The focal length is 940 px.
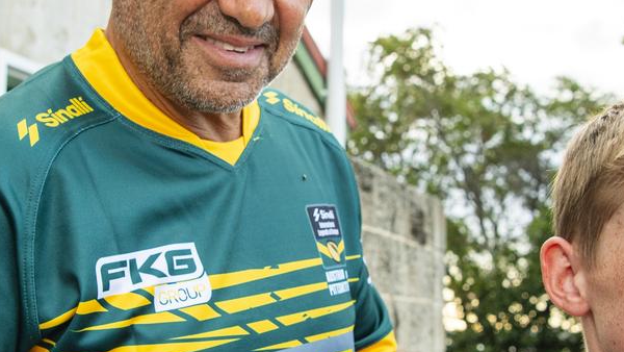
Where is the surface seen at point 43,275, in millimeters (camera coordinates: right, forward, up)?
(-439, 1502, -162)

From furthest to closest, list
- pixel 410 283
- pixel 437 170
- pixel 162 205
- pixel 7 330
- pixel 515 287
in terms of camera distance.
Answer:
pixel 437 170
pixel 515 287
pixel 410 283
pixel 162 205
pixel 7 330

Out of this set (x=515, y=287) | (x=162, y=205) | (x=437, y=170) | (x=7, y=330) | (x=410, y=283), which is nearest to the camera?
(x=7, y=330)

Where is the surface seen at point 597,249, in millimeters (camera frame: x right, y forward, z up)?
(484, 1633, -125)

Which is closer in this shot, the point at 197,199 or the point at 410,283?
the point at 197,199

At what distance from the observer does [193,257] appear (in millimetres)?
1717

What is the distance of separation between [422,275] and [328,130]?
333 centimetres

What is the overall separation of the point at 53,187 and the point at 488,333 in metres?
14.0

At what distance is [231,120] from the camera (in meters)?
1.99

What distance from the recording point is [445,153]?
23251mm

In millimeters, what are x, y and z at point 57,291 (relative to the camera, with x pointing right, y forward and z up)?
(-417, 1509, -188)

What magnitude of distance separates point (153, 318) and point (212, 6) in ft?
1.99

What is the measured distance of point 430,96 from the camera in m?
23.2

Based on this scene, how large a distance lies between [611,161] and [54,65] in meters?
1.07

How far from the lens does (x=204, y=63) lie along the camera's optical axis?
1.80 meters

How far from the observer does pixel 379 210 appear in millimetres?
4787

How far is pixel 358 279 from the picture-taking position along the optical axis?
224 centimetres

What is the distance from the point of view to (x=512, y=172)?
909 inches

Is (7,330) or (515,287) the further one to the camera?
(515,287)

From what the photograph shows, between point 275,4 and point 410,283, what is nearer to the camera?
point 275,4

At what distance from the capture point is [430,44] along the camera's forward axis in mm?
22395

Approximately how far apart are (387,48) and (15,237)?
69.9 feet

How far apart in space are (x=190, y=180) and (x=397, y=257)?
3.33m
